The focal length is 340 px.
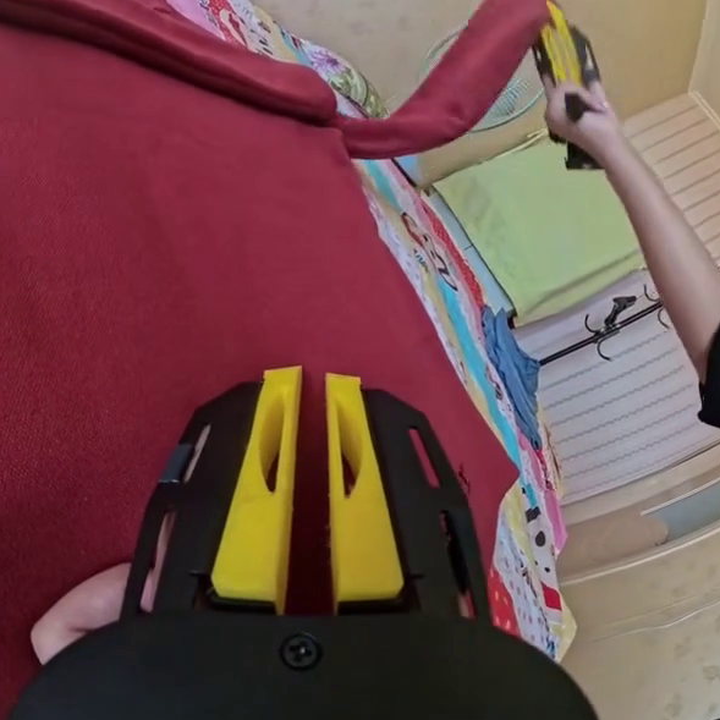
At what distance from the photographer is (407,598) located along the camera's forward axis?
6.0 cm

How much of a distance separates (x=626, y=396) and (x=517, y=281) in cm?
124.6

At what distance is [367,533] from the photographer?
0.071 meters

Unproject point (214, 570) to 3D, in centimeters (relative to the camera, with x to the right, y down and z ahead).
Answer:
(-2.9, 4.3, 5.7)

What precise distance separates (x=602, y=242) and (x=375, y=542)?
8.879 feet

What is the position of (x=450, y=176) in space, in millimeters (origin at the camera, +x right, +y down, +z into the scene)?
(689, -1344, 2327)

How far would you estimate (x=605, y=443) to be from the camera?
89.46 inches

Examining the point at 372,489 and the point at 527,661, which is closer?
the point at 527,661

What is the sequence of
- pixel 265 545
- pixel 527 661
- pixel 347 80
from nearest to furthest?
pixel 527 661, pixel 265 545, pixel 347 80

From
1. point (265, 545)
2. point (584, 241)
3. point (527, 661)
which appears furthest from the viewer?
point (584, 241)

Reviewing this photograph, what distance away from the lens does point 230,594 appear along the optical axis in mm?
55

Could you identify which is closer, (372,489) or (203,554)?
(203,554)

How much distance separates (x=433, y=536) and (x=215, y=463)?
0.056m

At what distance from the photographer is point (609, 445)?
2.261 m

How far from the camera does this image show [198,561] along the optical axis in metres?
0.058

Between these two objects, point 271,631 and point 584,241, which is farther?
point 584,241

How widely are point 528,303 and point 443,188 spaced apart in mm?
1016

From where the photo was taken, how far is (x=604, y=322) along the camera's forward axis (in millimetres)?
2141

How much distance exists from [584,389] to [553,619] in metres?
2.401

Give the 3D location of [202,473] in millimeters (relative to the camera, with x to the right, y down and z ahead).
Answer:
(-39, 28, 76)

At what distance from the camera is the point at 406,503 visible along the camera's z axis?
0.078 m

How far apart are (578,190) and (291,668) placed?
2.846 m

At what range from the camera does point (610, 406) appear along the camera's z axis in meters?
2.257
